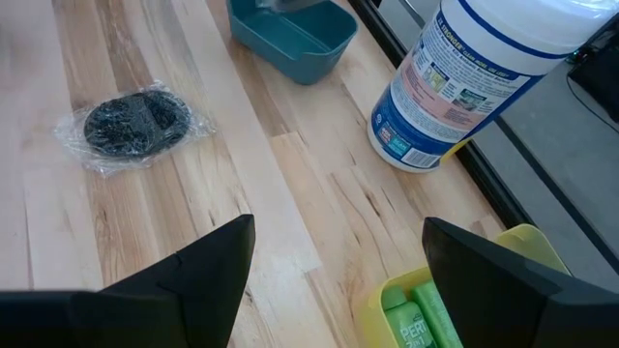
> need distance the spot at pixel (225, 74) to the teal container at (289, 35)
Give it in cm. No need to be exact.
About 12 cm
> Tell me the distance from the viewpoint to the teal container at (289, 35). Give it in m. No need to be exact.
About 0.44 m
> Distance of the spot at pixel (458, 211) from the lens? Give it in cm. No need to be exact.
About 37 cm
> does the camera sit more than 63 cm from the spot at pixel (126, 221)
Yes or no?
No
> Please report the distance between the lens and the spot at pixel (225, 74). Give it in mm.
About 379 mm
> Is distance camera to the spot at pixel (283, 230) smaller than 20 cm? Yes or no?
No
